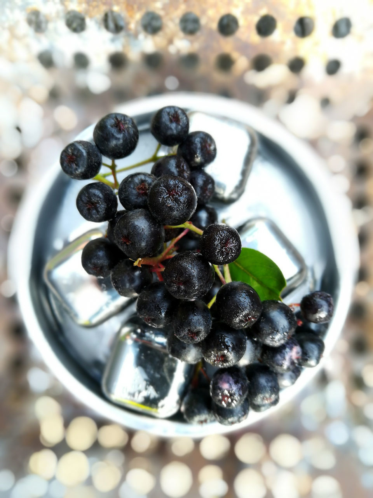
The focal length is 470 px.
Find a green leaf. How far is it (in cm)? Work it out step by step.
Pixel: (258, 273)
Opposite edges: (237, 257), (280, 291)
Span in the image = sqrt((280 - 237)^2 + (291 - 257)^2) = 55 px
True span ≈ 1.4 cm
Distance = focal length * true span / span in the image = 470 * 1.4 / 55 = 12.0 cm
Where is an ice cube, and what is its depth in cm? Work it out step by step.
Pixel: (145, 372)
Opposite edges: (122, 327), (166, 417)
Span in the image = sqrt((166 - 122)^2 + (417 - 327)^2) = 100 px
True span ≈ 3.4 cm
Distance = focal length * true span / span in the image = 470 * 3.4 / 100 = 16.0 cm
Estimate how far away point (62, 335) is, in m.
0.178
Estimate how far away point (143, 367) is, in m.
0.159
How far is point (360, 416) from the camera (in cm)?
20.2
